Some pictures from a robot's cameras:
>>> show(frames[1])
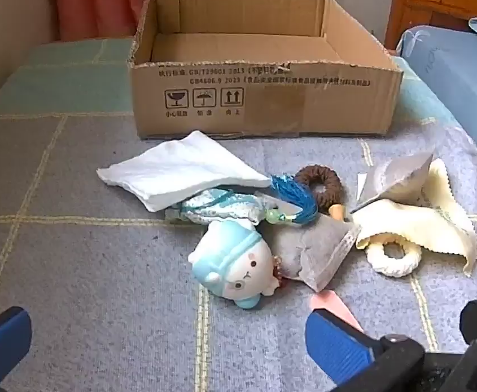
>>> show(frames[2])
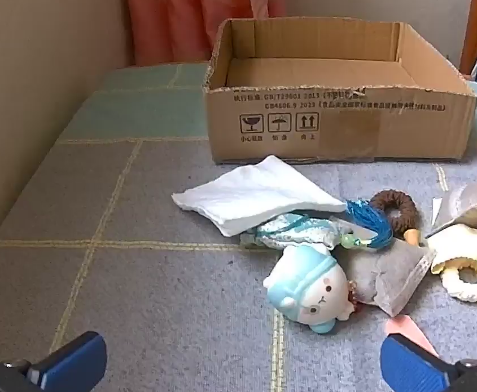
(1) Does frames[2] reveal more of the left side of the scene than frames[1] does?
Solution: yes
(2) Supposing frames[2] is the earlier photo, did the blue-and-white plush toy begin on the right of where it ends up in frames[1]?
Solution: yes
